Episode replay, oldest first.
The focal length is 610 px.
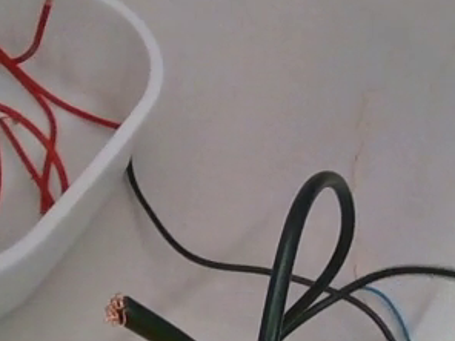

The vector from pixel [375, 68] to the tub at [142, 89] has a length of 18.1 cm.
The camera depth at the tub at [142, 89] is 27.0 cm.
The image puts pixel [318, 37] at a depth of 39.7 cm.
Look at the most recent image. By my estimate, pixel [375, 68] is 39.1 cm from the camera.
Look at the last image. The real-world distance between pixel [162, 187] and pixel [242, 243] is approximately 4.9 cm.
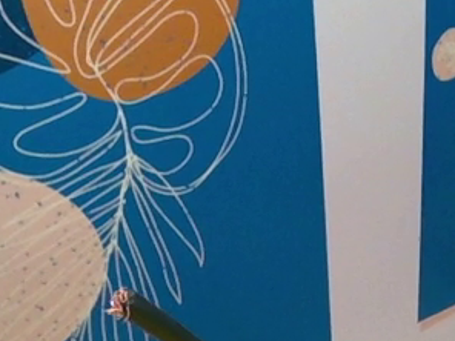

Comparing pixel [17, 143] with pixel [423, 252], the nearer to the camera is pixel [17, 143].
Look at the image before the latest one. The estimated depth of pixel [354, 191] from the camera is 32.7 cm.
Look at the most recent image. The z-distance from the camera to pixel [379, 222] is 61.9 cm.
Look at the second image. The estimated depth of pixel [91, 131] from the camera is 45.6 cm.
